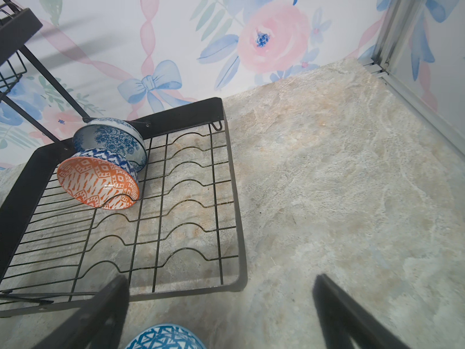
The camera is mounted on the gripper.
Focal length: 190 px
Which way the red-orange bowl at (96, 181) moves to reach the dark blue geometric bowl at (166, 336), left or right in the image: right.
toward the dark blue geometric bowl at (166, 336), the camera-relative depth direction for the red-orange bowl at (96, 181): closer
In terms of distance from the viewer, the blue-and-white bowl at (111, 139) is, compared with the dark blue geometric bowl at (166, 336), farther.
The gripper backs away from the blue-and-white bowl at (111, 139) by moving to the right.
Vertical direction of the dark blue geometric bowl at (166, 336) from the blue-and-white bowl at (111, 139) in the frame: down
Vertical direction of the red-orange bowl at (96, 181) from the dark blue geometric bowl at (166, 336) in the frame: up
